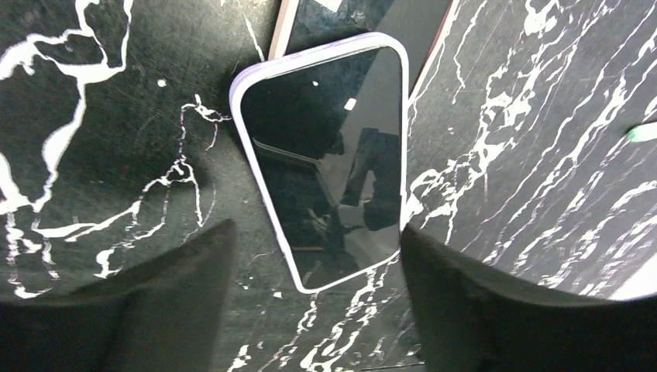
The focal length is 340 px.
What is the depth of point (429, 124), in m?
0.196
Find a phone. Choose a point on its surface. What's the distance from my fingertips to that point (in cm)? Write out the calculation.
Where the fingertips would meet: pixel (317, 229), depth ~ 14.9 cm
Phone: pixel (320, 100), depth ~ 13.9 cm
Ahead = object depth - fingertip depth = 13.9 - 14.9 = -1.0 cm
Right of the fingertips ~ 0.1 cm
Down from the fingertips ~ -5.5 cm
Distance = sqrt(ahead**2 + right**2 + down**2) = sqrt((-1.0)**2 + 0.1**2 + (-5.5)**2) = 5.6 cm
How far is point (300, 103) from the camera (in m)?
0.137
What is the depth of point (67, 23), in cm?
11.2
